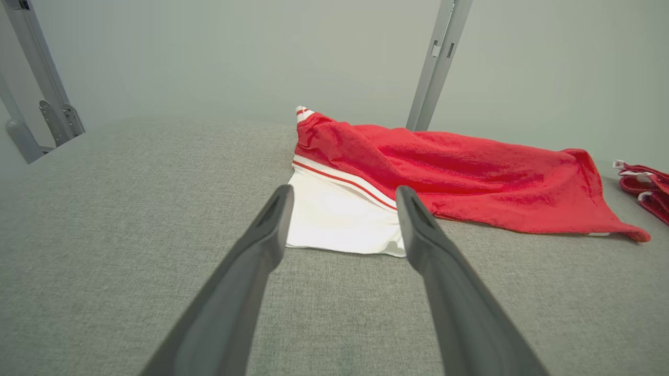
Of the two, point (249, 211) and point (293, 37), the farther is point (293, 37).
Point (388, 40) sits 63.0 cm from the camera.
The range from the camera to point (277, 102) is 71.1 cm.
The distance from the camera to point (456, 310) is 6.0 cm.
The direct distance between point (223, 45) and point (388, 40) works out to 41.0 cm.
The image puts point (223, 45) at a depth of 62.5 cm.
